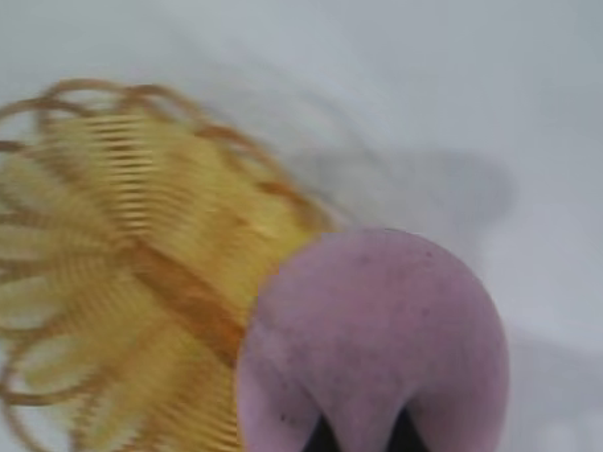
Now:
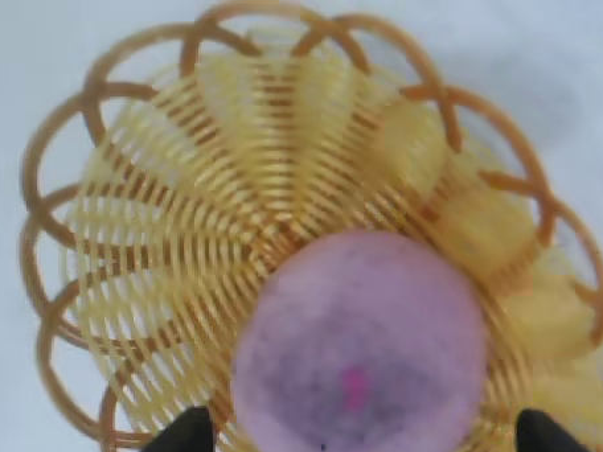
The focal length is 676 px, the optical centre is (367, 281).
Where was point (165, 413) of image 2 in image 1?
[51, 384]
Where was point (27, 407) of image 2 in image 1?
out of view
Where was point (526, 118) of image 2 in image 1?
[303, 148]
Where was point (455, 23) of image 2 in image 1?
[246, 87]
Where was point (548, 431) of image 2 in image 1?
on the gripper
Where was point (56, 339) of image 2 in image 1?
out of view
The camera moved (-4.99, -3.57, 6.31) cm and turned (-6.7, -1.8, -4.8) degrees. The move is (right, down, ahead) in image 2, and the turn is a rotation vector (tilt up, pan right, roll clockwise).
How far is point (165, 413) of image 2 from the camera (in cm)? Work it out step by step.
Match in image 1: (51, 384)
Lens distortion: small
With the camera's turn undone = (51, 384) rotated by (6.7, 1.8, 4.8) degrees = (75, 278)
Shift in y = 278 - 413 = -135 px
Pixels from centre = 278 - 281 = -3 px
Depth = (focal length * move down - pixels from centre * move ahead) / shift = (676 * (-3.57) - (-3) * 6.31) / (-135) = (-2413.32 - (-18.93)) / (-135) = -2394.39 / (-135) = 17.7 cm
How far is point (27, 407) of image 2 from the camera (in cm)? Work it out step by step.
Match in image 1: out of view, so can't triangulate
Depth by eye ≈ 20.3 cm
